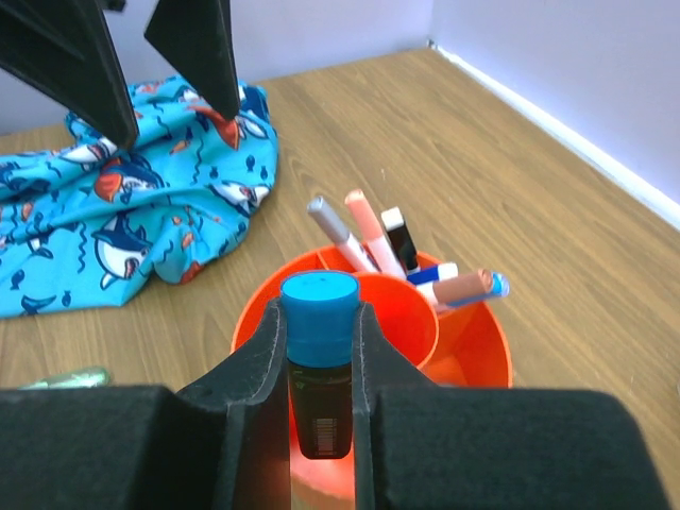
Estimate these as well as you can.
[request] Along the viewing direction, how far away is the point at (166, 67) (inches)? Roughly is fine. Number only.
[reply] 22
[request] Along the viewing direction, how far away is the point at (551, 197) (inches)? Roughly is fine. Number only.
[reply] 18
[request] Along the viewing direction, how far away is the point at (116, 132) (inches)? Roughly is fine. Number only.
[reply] 7
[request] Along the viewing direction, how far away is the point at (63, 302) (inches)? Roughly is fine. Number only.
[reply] 13
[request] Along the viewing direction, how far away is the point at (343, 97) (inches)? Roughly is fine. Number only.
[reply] 22
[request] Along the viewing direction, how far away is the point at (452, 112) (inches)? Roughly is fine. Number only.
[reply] 22
